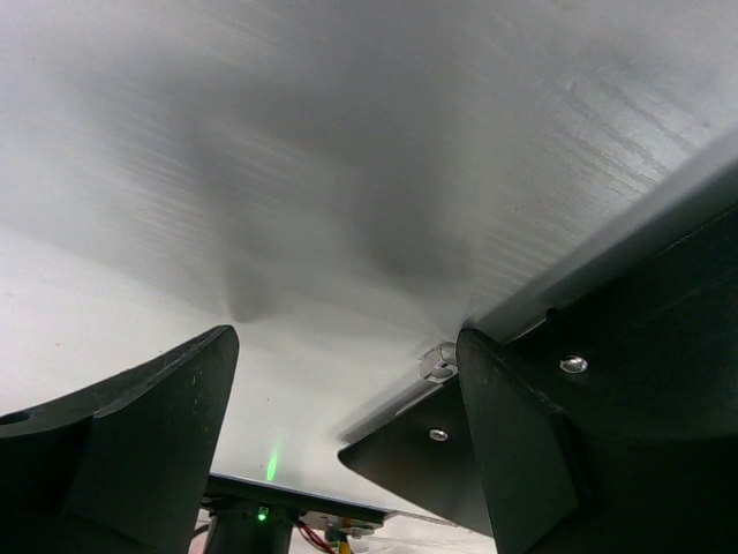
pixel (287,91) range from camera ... 3.4 in
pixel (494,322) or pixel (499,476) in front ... pixel (499,476)
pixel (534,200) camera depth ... 4.0 in
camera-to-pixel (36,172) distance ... 4.3 in
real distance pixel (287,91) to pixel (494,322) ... 3.6 in
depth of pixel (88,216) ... 4.7 in
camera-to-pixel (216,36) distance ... 3.1 in
